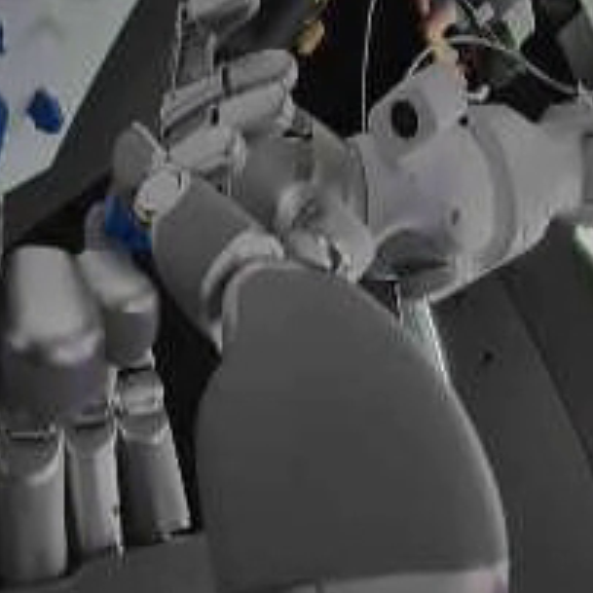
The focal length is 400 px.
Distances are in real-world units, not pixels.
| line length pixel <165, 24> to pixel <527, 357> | 226 centimeters. |
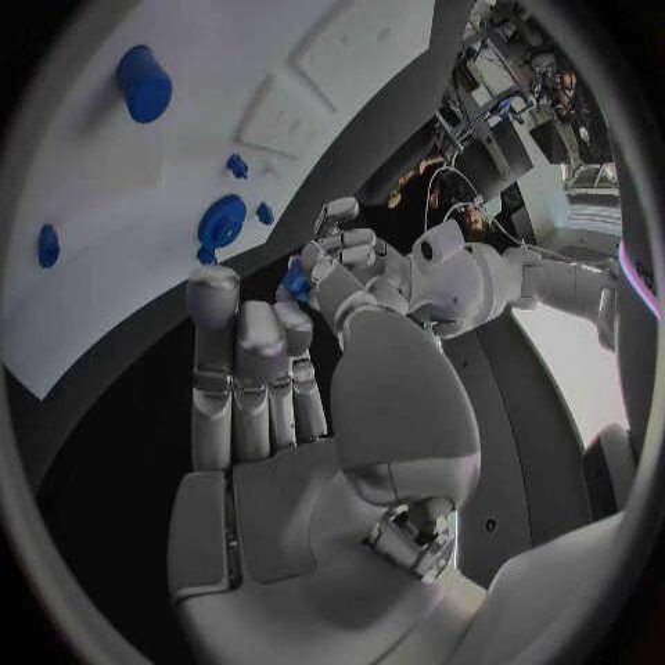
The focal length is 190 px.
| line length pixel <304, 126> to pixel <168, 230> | 16 centimeters. |
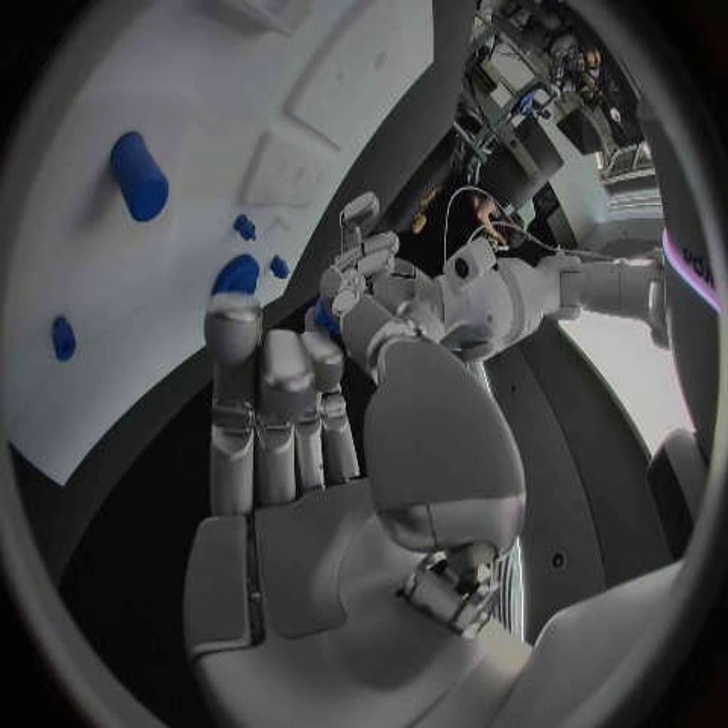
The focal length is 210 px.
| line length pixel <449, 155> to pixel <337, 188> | 126 centimeters. |
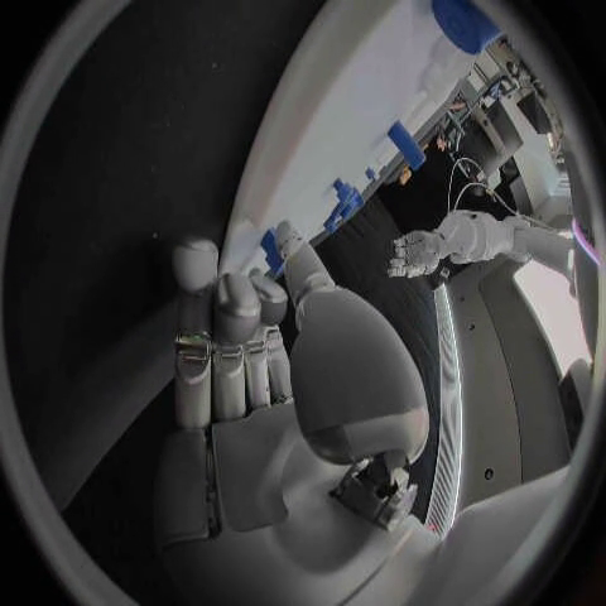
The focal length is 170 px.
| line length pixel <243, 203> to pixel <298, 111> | 4 centimeters. |
